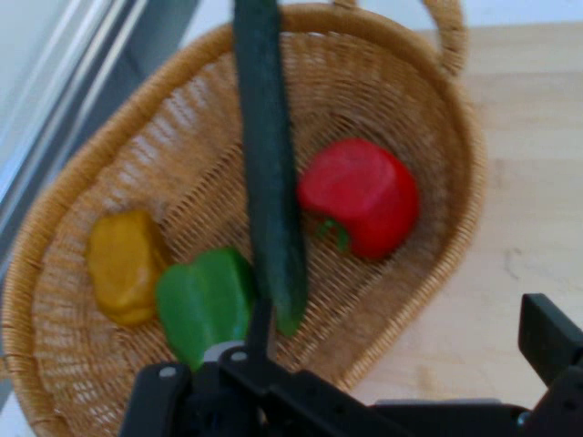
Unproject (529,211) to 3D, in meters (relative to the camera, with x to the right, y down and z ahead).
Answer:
(0.169, -0.004, 0.396)

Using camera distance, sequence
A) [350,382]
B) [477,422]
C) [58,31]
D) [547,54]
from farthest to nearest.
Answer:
[58,31]
[547,54]
[350,382]
[477,422]

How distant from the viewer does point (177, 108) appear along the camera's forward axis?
0.445 m

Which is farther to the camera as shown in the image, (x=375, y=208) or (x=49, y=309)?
(x=49, y=309)

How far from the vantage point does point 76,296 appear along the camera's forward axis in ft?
1.421

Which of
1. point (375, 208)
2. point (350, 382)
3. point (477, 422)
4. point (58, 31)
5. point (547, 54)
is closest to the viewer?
point (477, 422)

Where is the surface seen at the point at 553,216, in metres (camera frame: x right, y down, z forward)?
(0.184, -0.001, 0.391)

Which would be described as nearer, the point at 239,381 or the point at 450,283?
the point at 239,381

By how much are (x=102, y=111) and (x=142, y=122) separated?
0.289 m

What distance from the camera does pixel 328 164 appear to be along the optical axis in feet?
1.206

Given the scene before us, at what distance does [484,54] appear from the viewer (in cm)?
44.6

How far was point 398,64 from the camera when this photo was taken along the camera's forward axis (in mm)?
401

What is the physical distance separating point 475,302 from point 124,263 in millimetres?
252

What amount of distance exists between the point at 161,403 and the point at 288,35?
0.364 meters

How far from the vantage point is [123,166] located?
0.442 m

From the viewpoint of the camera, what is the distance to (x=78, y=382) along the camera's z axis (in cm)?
41.3

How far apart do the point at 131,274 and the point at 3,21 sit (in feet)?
1.278

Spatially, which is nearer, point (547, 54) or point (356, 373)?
point (356, 373)

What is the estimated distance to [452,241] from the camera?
327 mm

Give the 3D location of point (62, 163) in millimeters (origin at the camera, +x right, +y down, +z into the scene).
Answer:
(-257, -61, 621)

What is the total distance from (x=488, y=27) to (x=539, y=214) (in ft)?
0.545

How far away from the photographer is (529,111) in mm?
420

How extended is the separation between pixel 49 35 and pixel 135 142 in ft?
0.929
